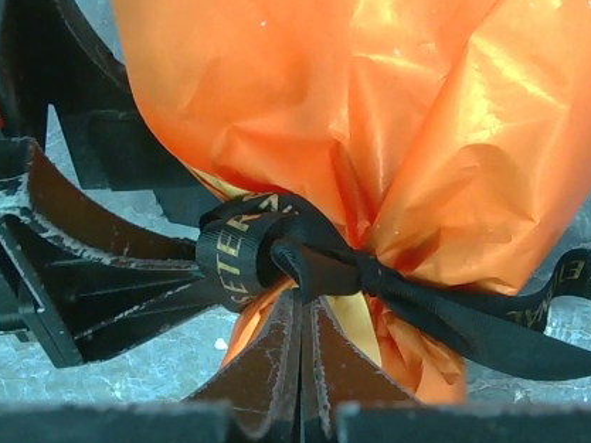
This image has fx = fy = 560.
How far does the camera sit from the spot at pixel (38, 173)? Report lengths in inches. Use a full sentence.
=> The estimated depth of the spot at pixel (38, 173) from the camera is 5.5 in.
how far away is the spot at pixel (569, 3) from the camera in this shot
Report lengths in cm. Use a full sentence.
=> From where the picture was taken, the spot at pixel (569, 3) is about 14.6 cm away.
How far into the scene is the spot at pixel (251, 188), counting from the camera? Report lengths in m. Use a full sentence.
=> The depth of the spot at pixel (251, 188) is 0.205 m.
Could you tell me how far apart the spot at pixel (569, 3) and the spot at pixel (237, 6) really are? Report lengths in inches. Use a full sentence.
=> Going straight from the spot at pixel (569, 3) to the spot at pixel (237, 6) covers 4.4 in.
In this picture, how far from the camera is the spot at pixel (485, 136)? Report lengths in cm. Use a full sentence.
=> In this image, the depth of the spot at pixel (485, 136) is roughly 16.0 cm.
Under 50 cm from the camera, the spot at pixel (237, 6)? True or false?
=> True.
